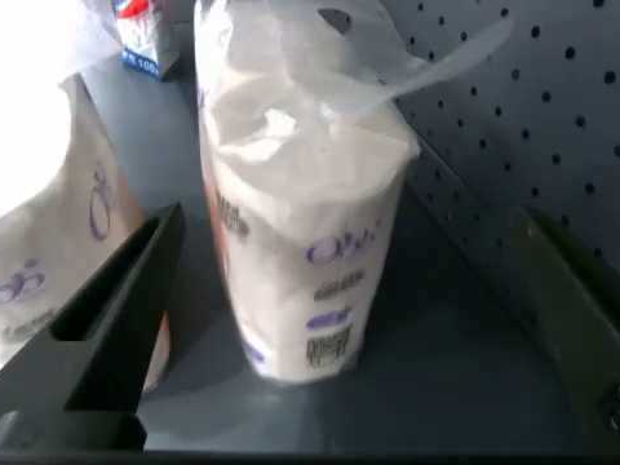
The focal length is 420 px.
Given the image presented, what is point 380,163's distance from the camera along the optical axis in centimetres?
14.2

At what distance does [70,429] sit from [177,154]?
1.150 feet

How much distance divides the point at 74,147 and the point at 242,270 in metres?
0.075

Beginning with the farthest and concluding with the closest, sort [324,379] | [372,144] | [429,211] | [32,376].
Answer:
[429,211]
[324,379]
[372,144]
[32,376]

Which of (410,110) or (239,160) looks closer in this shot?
(239,160)

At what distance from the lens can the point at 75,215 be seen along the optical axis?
14.9 cm

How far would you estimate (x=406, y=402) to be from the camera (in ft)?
0.787

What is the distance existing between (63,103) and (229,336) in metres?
0.162

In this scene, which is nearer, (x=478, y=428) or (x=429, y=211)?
(x=478, y=428)

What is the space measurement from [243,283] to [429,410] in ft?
0.439

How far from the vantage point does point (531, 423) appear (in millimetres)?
236

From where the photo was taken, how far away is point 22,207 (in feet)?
0.425

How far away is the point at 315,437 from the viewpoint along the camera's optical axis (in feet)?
0.739

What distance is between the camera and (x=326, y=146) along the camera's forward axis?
0.453ft

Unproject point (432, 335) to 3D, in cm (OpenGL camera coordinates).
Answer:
(7.7, -6.6, -27.0)

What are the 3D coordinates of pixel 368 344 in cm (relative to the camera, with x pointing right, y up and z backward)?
(3.6, -7.0, -26.6)

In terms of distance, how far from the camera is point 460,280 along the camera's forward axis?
30.3 cm

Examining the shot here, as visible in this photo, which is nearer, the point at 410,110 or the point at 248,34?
the point at 248,34

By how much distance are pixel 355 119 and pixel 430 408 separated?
0.575ft

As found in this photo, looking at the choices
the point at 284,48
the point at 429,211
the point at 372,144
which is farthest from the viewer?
the point at 429,211

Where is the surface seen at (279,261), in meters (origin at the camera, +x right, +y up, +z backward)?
(-0.012, -0.011, -0.160)

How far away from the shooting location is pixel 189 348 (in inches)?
10.10

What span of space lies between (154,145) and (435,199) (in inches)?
10.07
